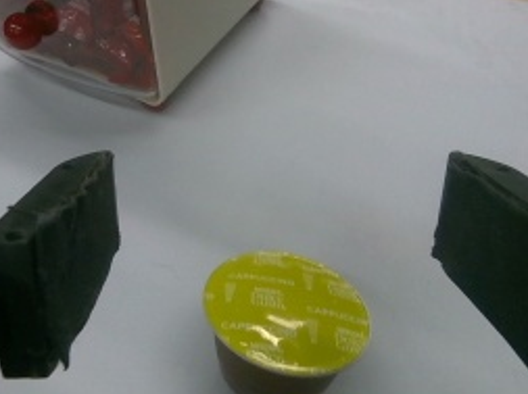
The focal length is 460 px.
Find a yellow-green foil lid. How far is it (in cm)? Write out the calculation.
Location: (286, 311)
Opposite edges: (208, 287), (368, 340)
Apparent span = sqrt((368 - 208)^2 + (340 - 287)^2) = 169 px
Real span: about 5.1 cm
Depth = focal length * real span / apparent span = 460 * 5.1 / 169 = 13.9 cm
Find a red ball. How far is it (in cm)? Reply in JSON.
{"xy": [21, 30], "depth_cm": 20.9}
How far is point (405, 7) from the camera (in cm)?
33.8
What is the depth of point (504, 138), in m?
0.244
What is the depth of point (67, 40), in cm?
22.6
